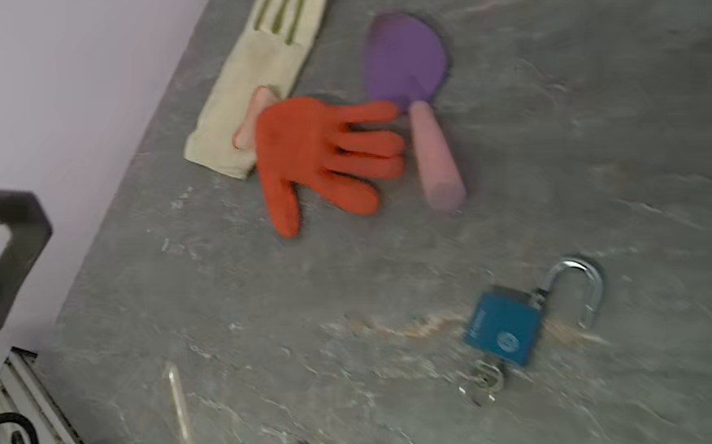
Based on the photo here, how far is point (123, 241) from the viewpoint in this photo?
66.2 cm

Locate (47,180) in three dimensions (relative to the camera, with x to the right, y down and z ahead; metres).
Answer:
(-0.425, -0.054, 0.678)

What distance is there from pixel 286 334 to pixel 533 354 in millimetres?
191

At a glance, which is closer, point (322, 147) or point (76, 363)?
point (322, 147)

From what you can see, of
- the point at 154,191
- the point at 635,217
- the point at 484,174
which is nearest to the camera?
the point at 635,217

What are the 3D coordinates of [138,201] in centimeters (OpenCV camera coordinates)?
(-28.5, -2.5, 67.5)

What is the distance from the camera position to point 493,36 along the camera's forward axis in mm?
486

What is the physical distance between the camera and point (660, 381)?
34.7 centimetres

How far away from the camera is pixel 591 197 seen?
40.1 cm

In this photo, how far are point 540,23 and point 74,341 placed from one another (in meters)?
0.595

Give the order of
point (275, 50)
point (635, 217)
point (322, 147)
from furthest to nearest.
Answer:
point (275, 50) > point (322, 147) > point (635, 217)

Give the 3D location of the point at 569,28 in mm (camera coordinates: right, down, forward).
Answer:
(146, -133, 456)

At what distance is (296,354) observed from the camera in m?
0.466

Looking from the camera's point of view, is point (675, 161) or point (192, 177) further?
point (192, 177)

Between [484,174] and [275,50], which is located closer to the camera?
[484,174]

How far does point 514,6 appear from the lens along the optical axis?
0.487 metres

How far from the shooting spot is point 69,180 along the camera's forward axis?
70.1 cm

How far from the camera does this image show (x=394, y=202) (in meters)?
0.474

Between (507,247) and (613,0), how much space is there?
0.598 feet

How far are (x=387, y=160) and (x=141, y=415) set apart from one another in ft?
1.118

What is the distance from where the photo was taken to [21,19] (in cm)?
62.0

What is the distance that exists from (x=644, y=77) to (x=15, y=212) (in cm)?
39.4

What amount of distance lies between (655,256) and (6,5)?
2.307 feet
